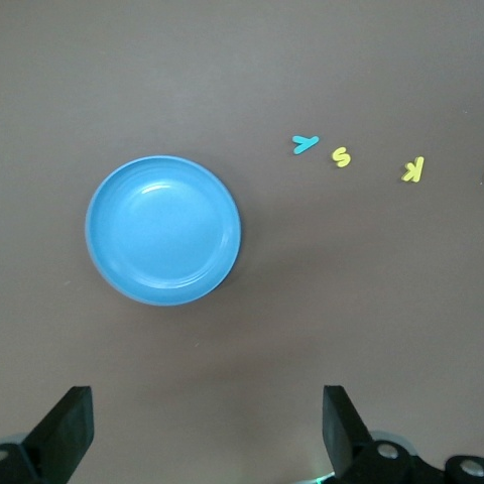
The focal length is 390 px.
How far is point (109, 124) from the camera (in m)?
0.494
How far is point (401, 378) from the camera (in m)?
0.601
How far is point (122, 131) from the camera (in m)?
0.497
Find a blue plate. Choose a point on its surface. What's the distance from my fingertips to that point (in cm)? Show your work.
Where the fingertips would meet: pixel (209, 394), depth ≈ 16.4 cm
Blue plate: pixel (162, 222), depth ≈ 52.0 cm
Ahead = object depth − fingertip depth = 52.0 − 16.4 = 35.6 cm
Right of the fingertips ≈ -8.4 cm
Down from the fingertips ≈ -9.4 cm
Distance = √(ahead² + right² + down²) = √(35.6² + (-8.4)² + (-9.4)²) = 37.8 cm
